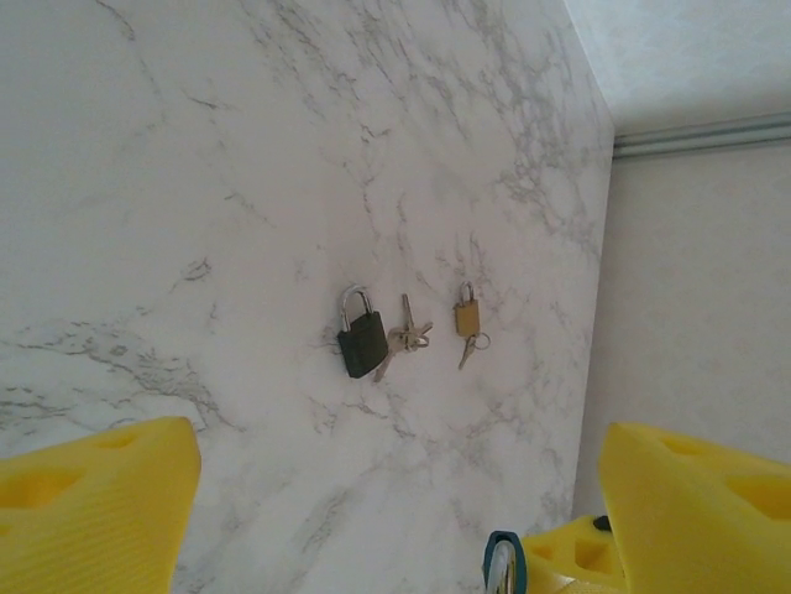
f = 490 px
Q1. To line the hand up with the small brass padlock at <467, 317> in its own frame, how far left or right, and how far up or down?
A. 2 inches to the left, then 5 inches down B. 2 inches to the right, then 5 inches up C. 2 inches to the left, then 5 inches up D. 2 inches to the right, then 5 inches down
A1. D

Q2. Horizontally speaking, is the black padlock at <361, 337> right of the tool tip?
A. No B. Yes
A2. A

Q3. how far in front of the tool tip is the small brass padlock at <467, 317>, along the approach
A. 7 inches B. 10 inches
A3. B

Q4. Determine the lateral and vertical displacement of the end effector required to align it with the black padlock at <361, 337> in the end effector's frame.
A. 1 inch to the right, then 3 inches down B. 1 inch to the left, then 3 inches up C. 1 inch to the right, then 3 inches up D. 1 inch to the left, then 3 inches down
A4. D

